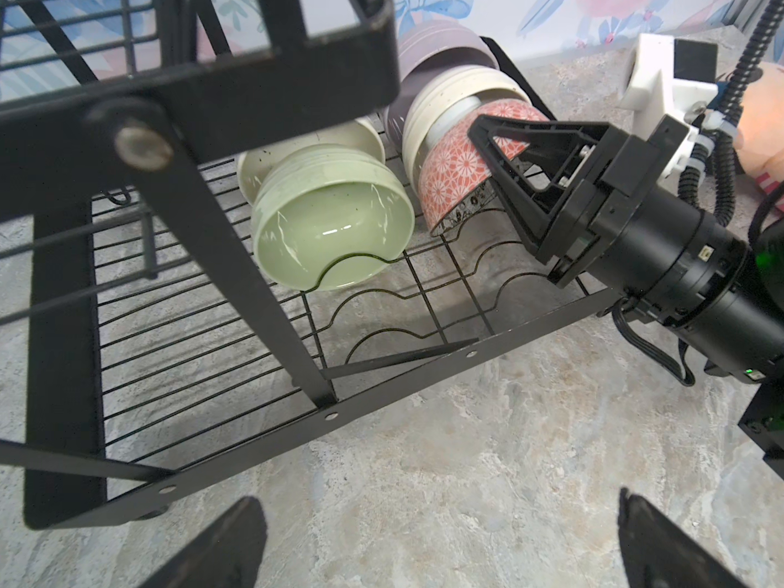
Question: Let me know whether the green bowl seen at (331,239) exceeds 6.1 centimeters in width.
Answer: Yes.

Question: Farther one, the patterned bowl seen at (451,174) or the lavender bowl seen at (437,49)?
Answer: The lavender bowl.

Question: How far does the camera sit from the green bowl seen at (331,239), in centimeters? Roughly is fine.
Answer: 30 centimeters.

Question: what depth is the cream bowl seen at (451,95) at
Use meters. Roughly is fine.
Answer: 0.26 meters.

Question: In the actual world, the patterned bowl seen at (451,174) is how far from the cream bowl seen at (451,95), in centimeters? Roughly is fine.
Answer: 6 centimeters.

